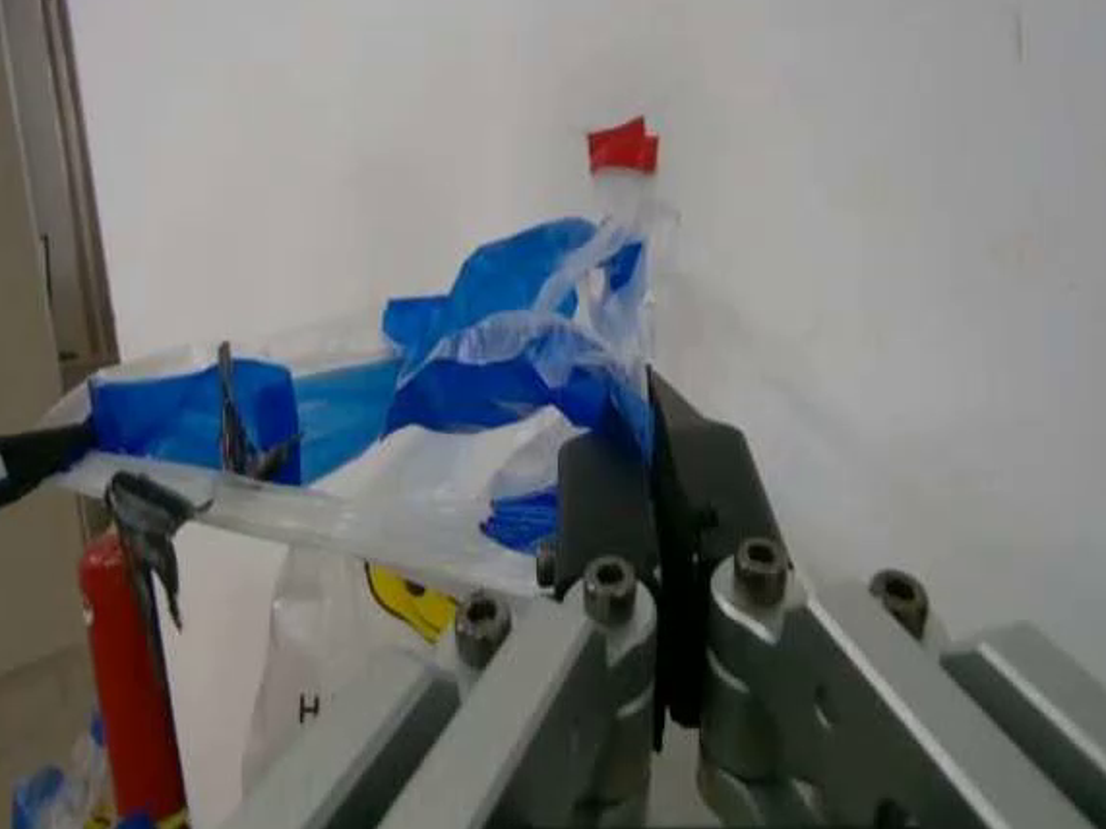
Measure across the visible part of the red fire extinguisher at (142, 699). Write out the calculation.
Physical span ≈ 10.2 cm
Opposite edges: (99, 706), (168, 695)
Span in the image = √((168 - 99)² + (706 - 695)²) = 70 px
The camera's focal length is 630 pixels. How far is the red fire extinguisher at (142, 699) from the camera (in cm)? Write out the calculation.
Distance from the camera = focal length × physical span / span in the image = 630 × 10.2 / 70 = 91.8 cm
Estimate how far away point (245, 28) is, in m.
0.666
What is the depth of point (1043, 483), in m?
0.379
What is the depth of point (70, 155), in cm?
285.5
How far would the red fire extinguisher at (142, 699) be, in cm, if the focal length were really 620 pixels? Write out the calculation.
Distance from the camera = focal length × physical span / span in the image = 620 × 10.2 / 70 = 90.3 cm
